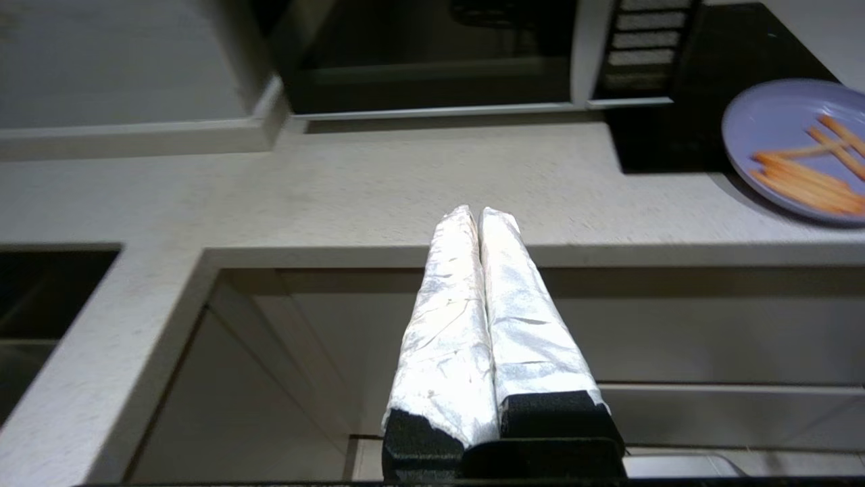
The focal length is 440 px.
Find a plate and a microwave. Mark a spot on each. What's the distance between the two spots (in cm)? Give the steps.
Plate: at (770, 116), depth ≈ 50.8 cm
Microwave: at (376, 58), depth ≈ 50.7 cm
Gap in the image plane ≈ 46.5 cm
Depth gap = 50.8 - 50.7 = 0.1 cm
Total distance = √(gap in the image plane² + depth gap²) = √(46.5² + 0.1²) = 46.5 cm
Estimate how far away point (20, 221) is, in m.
0.564
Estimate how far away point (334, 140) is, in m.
0.589
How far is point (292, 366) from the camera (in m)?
0.758
